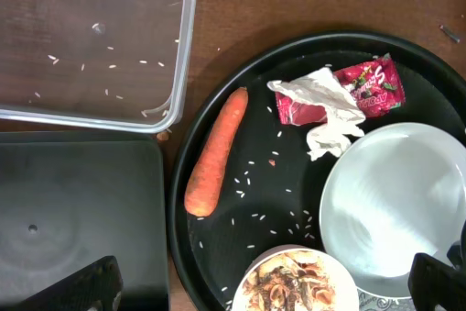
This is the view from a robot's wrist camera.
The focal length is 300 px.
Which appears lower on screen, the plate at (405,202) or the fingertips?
The fingertips are lower in the image.
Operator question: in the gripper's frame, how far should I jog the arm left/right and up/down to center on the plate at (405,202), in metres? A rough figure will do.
The in-plane displacement from the gripper axis to the plate at (405,202) amounts to 0.15 m right and 0.11 m down.
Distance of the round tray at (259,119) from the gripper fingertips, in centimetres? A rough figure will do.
22 cm in a straight line.
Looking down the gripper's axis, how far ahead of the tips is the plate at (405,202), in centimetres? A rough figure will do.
21 cm.
